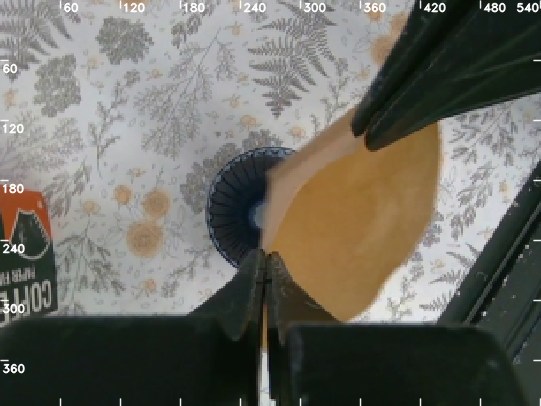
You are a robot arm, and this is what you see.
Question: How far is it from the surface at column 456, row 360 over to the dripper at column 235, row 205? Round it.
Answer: Around 26 centimeters.

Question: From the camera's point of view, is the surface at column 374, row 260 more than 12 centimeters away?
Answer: Yes.

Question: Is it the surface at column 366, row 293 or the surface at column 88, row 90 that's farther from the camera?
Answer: The surface at column 88, row 90.

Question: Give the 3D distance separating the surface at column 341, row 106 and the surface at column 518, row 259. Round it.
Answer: Around 29 centimeters.

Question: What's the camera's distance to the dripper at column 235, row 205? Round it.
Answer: Around 29 centimeters.

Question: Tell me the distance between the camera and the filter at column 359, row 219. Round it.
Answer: Around 16 centimeters.

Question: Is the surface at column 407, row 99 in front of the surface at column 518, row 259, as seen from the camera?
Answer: Yes.

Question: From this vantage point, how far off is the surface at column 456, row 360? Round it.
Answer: Around 3 centimeters.

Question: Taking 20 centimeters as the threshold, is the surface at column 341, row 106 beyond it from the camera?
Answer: Yes.

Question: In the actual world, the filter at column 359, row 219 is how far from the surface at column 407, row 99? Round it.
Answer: Around 6 centimeters.

